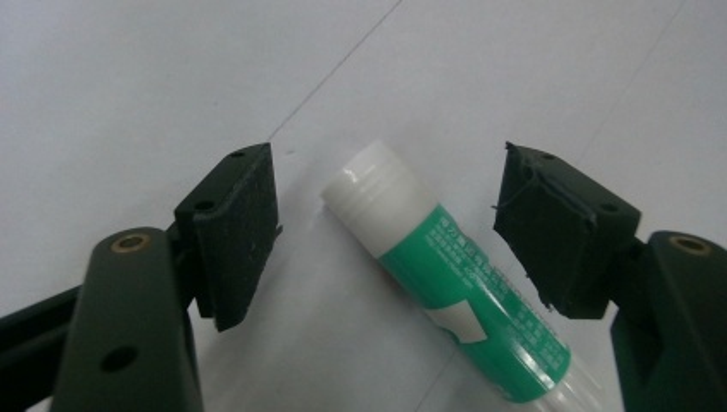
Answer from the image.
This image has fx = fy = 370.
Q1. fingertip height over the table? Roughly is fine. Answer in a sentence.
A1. I'd estimate 0.02 meters.

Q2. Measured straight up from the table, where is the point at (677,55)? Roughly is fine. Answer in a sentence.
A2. Its height is 0.00 meters.

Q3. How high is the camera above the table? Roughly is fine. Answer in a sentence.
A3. It's 0.12 meters up.

